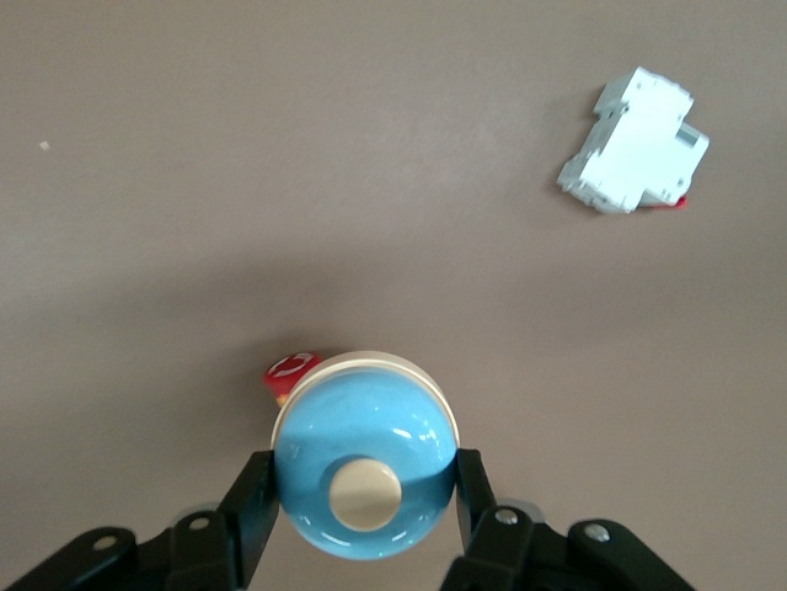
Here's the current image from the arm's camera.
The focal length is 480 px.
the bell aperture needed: 0.054 m
